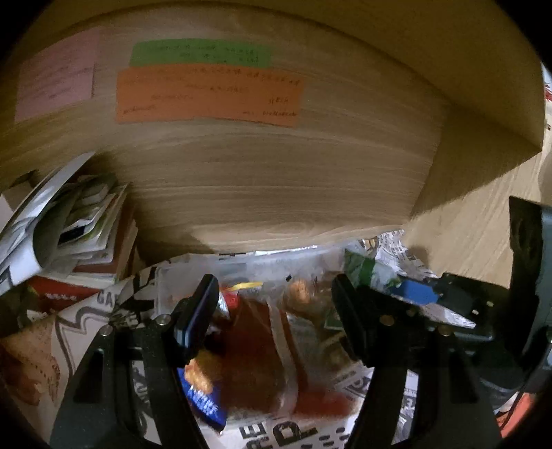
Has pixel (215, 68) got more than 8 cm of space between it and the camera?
yes

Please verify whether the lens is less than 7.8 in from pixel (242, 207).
no

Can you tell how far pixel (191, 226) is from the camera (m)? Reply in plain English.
From the viewpoint of this photo, pixel (191, 226) is 0.267 m away.

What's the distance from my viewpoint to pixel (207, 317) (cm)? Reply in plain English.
The range from the camera to pixel (207, 317) is 9.3 cm.

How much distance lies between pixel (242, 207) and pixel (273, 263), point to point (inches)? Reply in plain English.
The 3D distance between pixel (242, 207) and pixel (273, 263) comes to 4.2 in.

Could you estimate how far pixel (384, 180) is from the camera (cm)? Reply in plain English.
From the viewpoint of this photo, pixel (384, 180) is 32.7 cm away.

